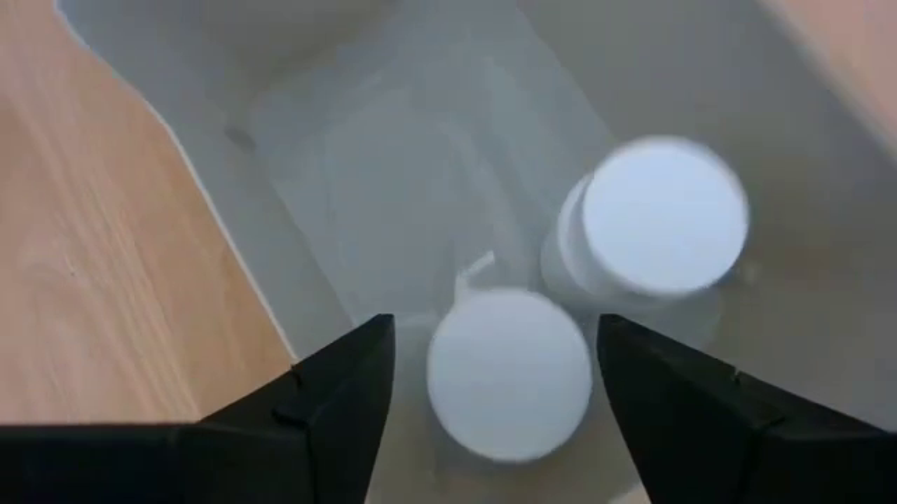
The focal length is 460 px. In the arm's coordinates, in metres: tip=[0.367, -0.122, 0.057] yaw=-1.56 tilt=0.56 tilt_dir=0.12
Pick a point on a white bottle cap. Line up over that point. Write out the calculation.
White bottle cap: at (509, 364)
Going straight down, the gripper lands at: (493, 331)
Offset right in the image ≈ 0.003 m
Offset up in the image ≈ -0.007 m
Image right, in the arm's axes = (cos(yaw), sin(yaw)) = (cos(-1.56), sin(-1.56)) = (0.011, -1.000)
Image up, in the arm's axes = (-sin(yaw), cos(yaw)) = (1.000, 0.011)
Move = offset right × image right + offset up × image up = 0.003 × (0.011, -1.000) + (-0.007) × (1.000, 0.011) = (-0.007, -0.003) m
Goal = tip + move = (0.367, -0.122) + (-0.007, -0.003) = (0.360, -0.125) m
Length of the move = √((-0.007)² + (-0.003)²) = 0.008 m
Lined up before the move (within 0.02 m)? 0.008 < 0.02, so yes
